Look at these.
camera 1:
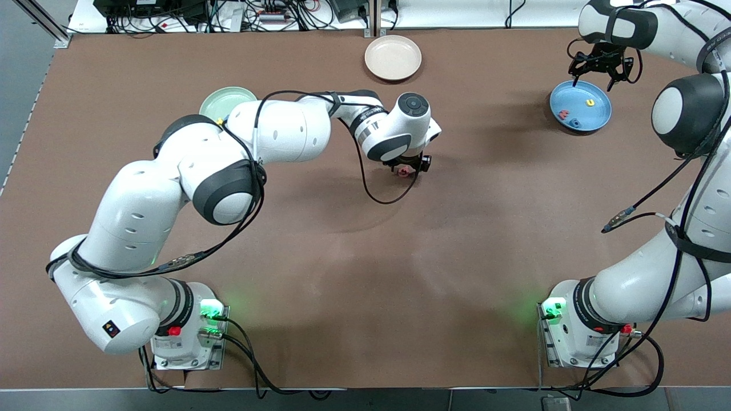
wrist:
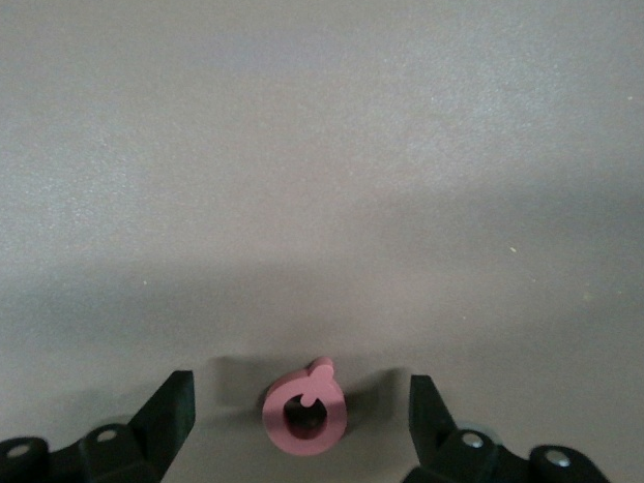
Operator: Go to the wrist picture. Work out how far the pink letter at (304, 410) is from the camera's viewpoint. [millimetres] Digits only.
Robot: 161
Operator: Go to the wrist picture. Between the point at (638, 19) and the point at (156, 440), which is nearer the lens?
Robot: point at (156, 440)
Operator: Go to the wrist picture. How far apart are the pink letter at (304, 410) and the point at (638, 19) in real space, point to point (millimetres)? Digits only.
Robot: 194
